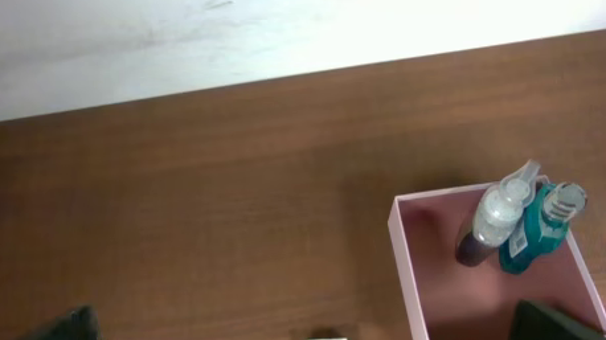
Using depth, how far is the surface at (155, 282) from the surface at (248, 20)?
(1) 402 mm
(2) 105 mm
(3) 206 mm
(1)
what's the gap in depth from the surface at (155, 282) to the surface at (89, 114)
(1) 256 mm
(2) 57 mm
(3) 155 mm
(4) 94 mm
(3)
Find the distance between the surface at (372, 213) and the camera.
(1) 944 mm
(2) 622 mm
(2)
what depth is the surface at (248, 20) at
(1) 1190 mm
(2) 187 mm
(3) 642 mm
(4) 346 mm
(3)
